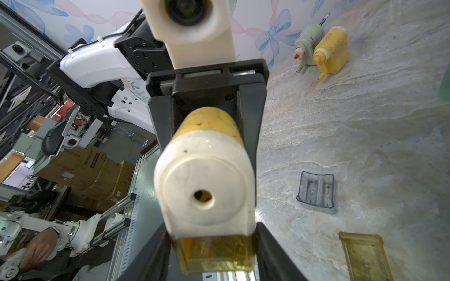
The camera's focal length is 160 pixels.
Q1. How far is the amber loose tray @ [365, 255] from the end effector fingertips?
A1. About 286 mm

